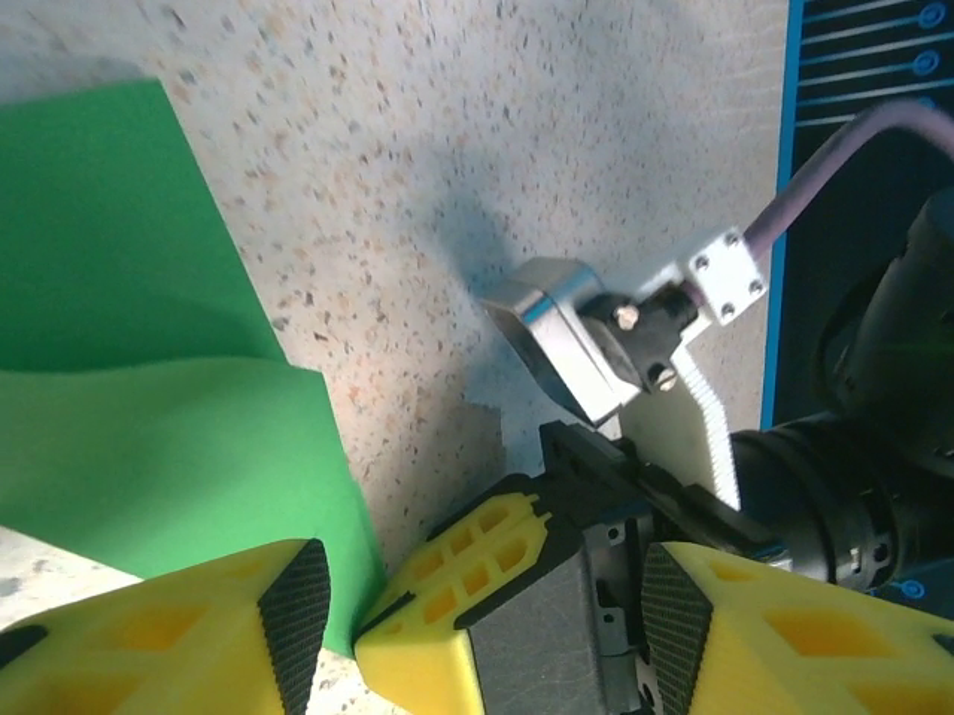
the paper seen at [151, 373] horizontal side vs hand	left
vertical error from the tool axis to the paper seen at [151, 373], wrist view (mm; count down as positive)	-17
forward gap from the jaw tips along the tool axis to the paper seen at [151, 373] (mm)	34
